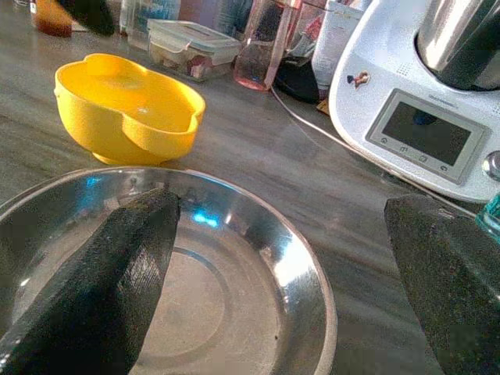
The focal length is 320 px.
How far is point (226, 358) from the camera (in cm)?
14.4
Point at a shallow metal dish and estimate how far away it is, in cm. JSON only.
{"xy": [247, 308], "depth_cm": 16.9}
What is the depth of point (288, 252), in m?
0.187
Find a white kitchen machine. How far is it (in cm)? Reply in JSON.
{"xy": [416, 93], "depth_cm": 41.3}
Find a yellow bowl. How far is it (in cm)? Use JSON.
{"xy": [146, 115], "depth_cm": 28.6}
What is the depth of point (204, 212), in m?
0.208
